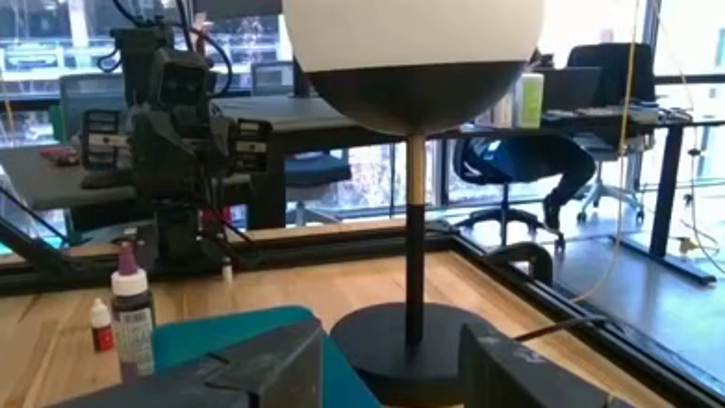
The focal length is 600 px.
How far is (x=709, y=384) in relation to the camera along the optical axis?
18.13 inches

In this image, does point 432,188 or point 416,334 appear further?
point 432,188

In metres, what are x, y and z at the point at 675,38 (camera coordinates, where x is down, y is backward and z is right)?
(-1.047, -3.932, 1.986)

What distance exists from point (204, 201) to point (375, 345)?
12.52 inches

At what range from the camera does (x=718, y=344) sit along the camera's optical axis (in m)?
2.346

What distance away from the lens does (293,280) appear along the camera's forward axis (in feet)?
2.372

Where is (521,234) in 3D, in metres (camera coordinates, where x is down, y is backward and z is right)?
(0.187, -3.598, 0.946)

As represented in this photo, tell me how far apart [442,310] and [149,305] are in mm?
267

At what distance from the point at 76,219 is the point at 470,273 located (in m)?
0.621

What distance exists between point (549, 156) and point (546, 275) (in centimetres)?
251.7

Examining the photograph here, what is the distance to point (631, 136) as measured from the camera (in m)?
2.912

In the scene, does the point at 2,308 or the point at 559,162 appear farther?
the point at 559,162

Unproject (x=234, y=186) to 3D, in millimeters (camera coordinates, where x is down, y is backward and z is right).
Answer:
(-30, -1054, -226)

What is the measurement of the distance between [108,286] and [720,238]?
373.2 cm

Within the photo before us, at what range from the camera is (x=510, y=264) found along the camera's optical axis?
28.61 inches

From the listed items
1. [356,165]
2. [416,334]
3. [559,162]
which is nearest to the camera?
[416,334]

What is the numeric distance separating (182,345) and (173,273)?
294mm

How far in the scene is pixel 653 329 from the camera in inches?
97.49

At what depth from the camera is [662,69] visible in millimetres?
3965

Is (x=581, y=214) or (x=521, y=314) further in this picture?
(x=581, y=214)

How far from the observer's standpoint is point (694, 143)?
405.9 centimetres

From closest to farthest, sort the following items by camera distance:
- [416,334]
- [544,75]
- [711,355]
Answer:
[416,334]
[711,355]
[544,75]

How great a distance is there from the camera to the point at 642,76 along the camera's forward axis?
10.925 feet
